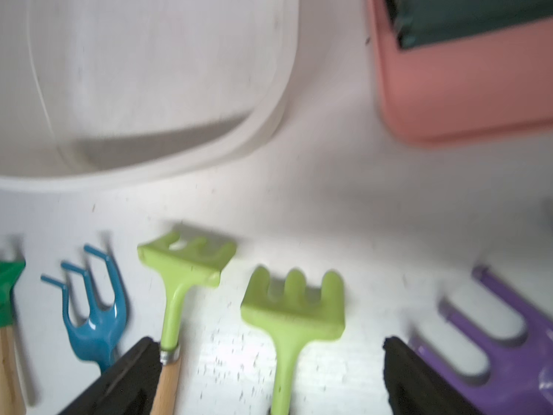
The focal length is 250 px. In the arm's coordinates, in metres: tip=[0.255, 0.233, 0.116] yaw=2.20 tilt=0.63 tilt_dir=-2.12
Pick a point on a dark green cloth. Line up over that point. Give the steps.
Dark green cloth: pixel (432, 14)
Spot straight below the gripper: (302, 294)
Error right in the image ≈ 0.090 m
Error up in the image ≈ 0.178 m
Image right, in the arm's axes = (cos(yaw), sin(yaw)) = (cos(2.20), sin(2.20)) = (-0.589, 0.808)
Image up, in the arm's axes = (-sin(yaw), cos(yaw)) = (-0.808, -0.589)
Move = error right × image right + error up × image up = 0.090 × (-0.589, 0.808) + 0.178 × (-0.808, -0.589) = (-0.197, -0.032) m
New position = tip + move = (0.255, 0.233) + (-0.197, -0.032) = (0.058, 0.201) m
Length of the move = √((-0.197)² + (-0.032)²) = 0.200 m
Lined up before the move (within 0.02 m)? 0.200 ≥ 0.02, so no
